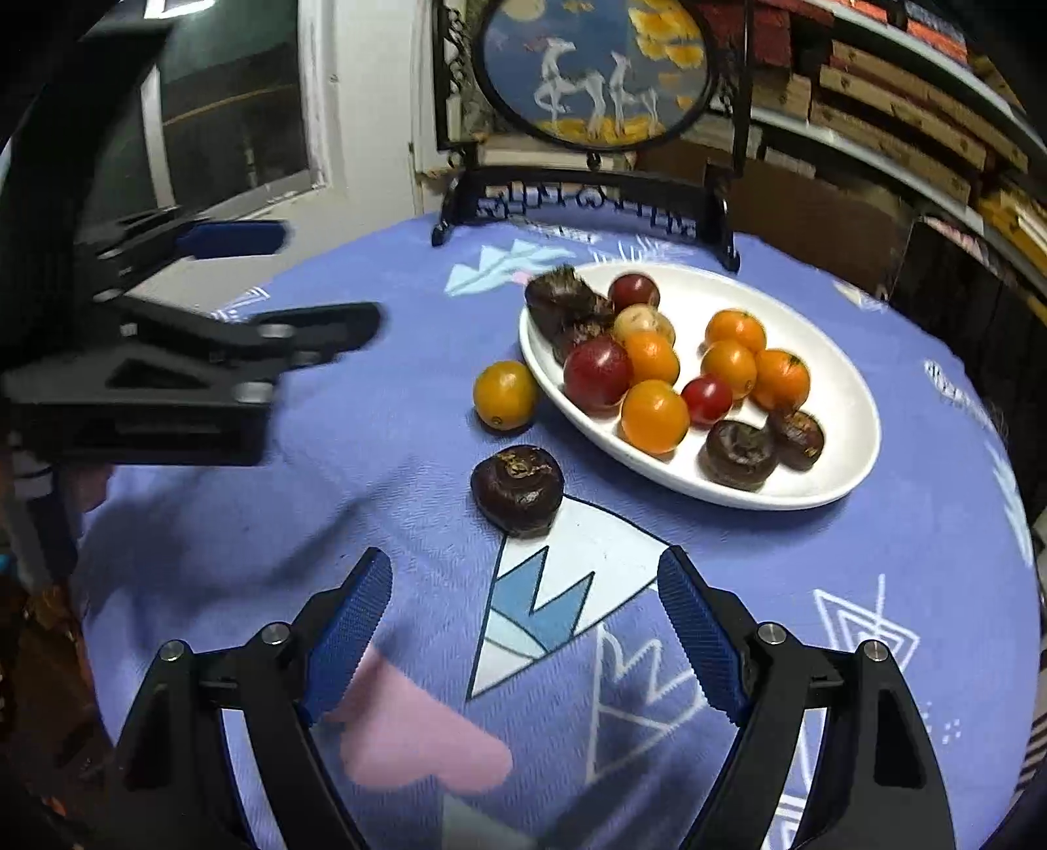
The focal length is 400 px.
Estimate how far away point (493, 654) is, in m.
0.14
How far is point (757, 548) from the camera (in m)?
0.17
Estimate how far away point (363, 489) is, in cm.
19.5
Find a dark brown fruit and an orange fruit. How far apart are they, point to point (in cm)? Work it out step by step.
Dark brown fruit: at (517, 488), depth ≈ 17.3 cm
Orange fruit: at (656, 420), depth ≈ 18.4 cm
Difference across the image ≈ 7.1 cm
Depth difference = 18.4 - 17.3 = 1.1 cm
Distance = √(difference across the image² + depth difference²) = √(7.1² + 1.1²) = 7.2 cm
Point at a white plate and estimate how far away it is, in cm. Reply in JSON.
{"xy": [841, 403], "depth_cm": 22.4}
